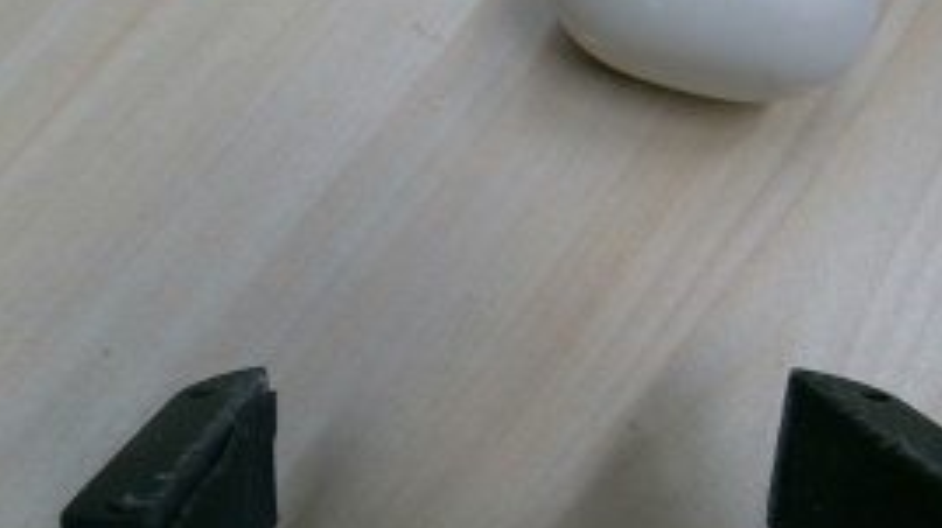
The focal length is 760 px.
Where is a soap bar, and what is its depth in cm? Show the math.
Location: (719, 15)
Edge pixels: (565, 27), (873, 27)
Apparent size = 873 - 565 = 308 px
Physical size ≈ 4.6 cm
Depth = focal length · physical size / apparent size = 760 · 4.6 / 308 = 11.4 cm
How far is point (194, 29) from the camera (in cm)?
13.0
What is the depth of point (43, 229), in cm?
12.2
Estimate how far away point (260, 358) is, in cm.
12.1
